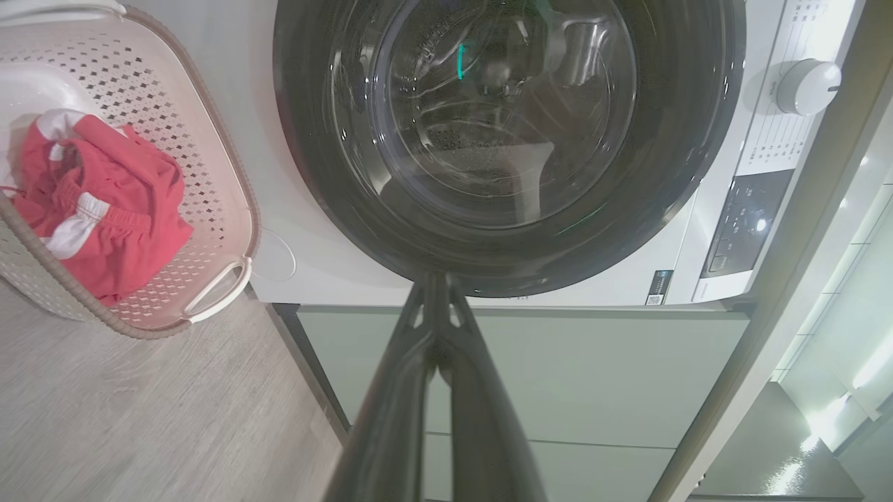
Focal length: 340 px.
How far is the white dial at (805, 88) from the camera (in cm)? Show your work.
Physical size ≈ 5.7 cm
Endpoints: (801, 115), (811, 58)
Apparent size = √((811 − 801)² + (115 − 58)²) = 58 px
Depth = focal length × physical size ÷ apparent size = 340 × 5.7 ÷ 58 = 33.4 cm
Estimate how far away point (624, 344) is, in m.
0.599
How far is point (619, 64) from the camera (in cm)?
36.1
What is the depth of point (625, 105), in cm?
37.5
